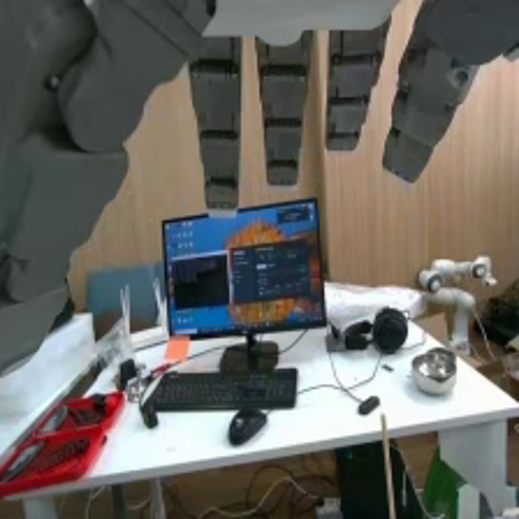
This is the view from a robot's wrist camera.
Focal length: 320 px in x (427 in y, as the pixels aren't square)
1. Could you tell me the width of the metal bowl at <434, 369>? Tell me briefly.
Maybe 10 cm.
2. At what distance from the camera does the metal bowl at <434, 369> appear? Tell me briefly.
Its depth is about 82 cm.
